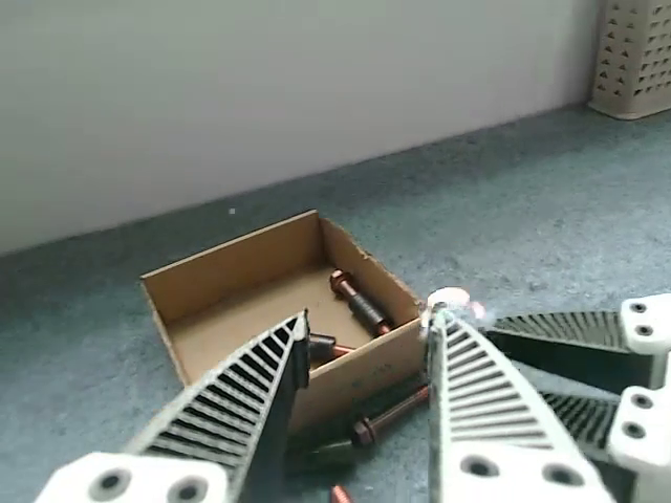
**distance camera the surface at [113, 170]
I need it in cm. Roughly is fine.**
I'd estimate 46 cm.

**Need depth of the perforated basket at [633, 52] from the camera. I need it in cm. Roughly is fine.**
Looks like 53 cm.

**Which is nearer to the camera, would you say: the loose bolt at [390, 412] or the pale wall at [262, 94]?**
Pretty sure it's the loose bolt.

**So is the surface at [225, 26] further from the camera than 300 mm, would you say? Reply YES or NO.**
YES

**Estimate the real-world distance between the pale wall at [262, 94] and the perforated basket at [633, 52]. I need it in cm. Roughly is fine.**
That's roughly 42 cm.

